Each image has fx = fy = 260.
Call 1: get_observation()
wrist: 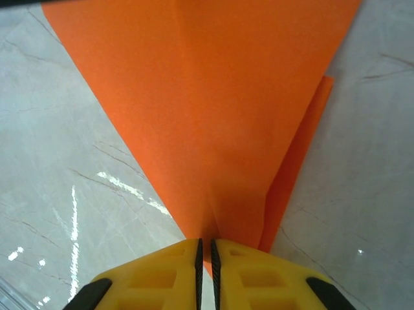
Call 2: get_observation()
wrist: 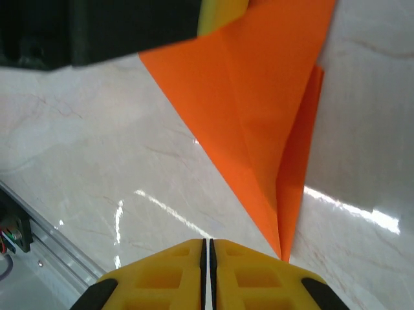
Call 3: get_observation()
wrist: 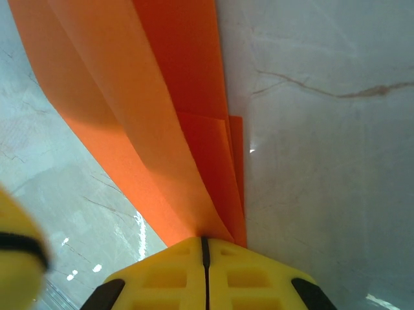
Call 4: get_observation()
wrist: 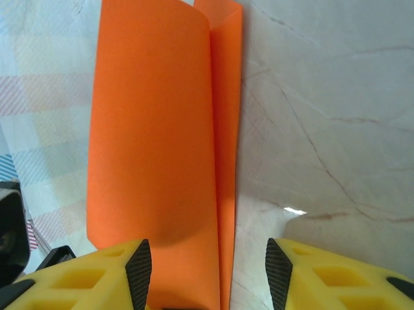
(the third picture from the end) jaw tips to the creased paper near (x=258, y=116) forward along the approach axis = 4.2 cm.
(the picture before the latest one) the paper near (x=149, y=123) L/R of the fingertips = Left.
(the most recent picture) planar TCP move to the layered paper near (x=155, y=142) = 1.8 cm to the left, 3.9 cm up.
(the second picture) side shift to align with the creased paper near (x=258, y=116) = 2.3 cm to the right.
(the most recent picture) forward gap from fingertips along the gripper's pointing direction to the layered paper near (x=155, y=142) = 1.0 cm.
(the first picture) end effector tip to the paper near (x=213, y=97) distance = 5.6 cm.
